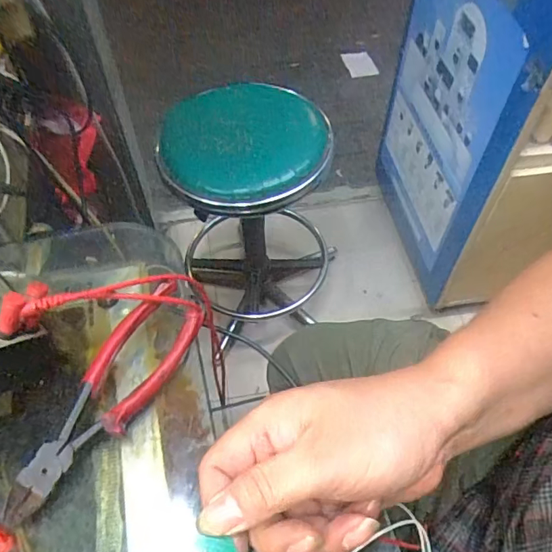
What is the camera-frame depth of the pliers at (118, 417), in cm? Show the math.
Edge pixels: (29, 285), (27, 518)
True size across the line of sight ≈ 14.0 cm
Size in the image = sqrt((29 - 27)^2 + (518 - 285)^2) = 233 px
Focal length ≈ 490 px
Depth = focal length * true size / size in the image = 490 * 14.0 / 233 = 29.4 cm
